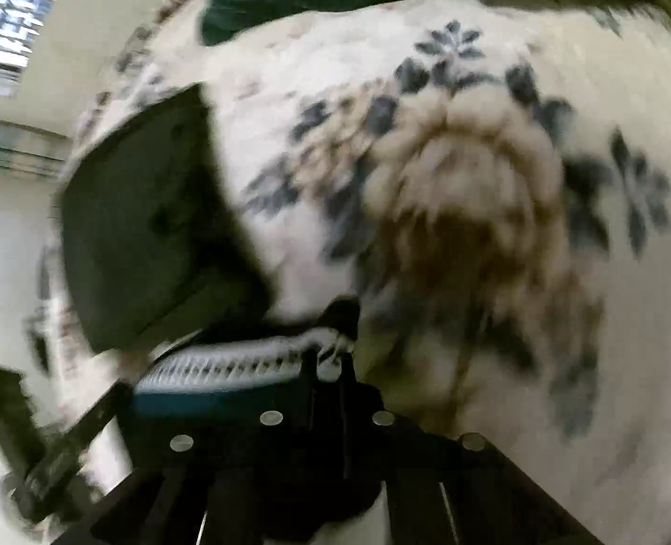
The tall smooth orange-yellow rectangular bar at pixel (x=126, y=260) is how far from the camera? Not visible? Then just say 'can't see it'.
can't see it
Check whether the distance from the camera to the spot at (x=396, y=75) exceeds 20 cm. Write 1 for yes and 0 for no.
0
